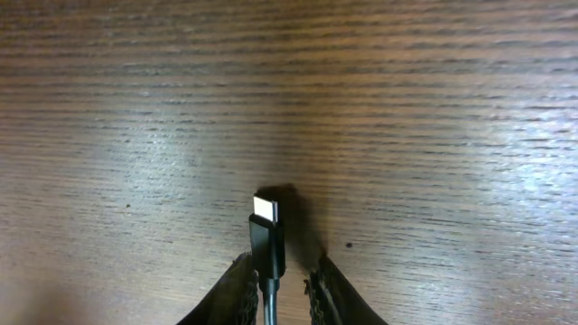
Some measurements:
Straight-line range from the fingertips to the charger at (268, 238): 0.7 in.
